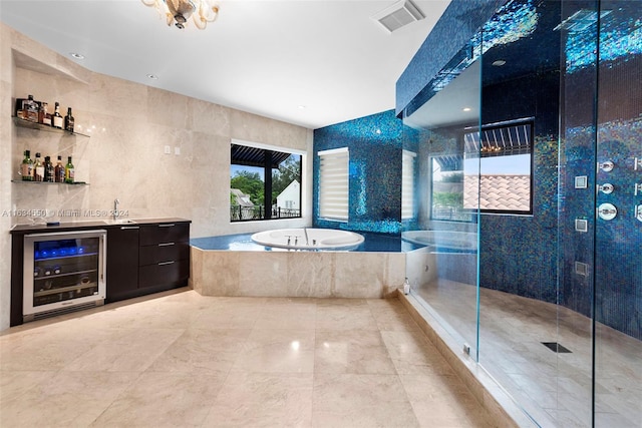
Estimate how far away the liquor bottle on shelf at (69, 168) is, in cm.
309.2
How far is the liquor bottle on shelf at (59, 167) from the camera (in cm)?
302.9
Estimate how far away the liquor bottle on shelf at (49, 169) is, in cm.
295.5
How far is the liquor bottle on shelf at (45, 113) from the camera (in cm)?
281.6
